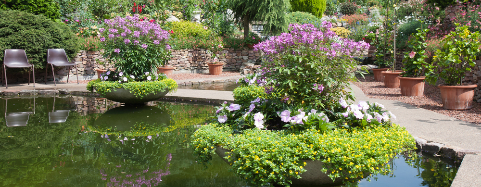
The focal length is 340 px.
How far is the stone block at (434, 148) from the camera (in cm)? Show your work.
Opposite edges: (422, 146), (440, 149)
Physical size: about 18.5 cm
Apparent size = sqrt((440 - 422)^2 + (149 - 146)^2) = 18 px
Depth = focal length * physical size / apparent size = 340 * 18.5 / 18 = 349.4 cm
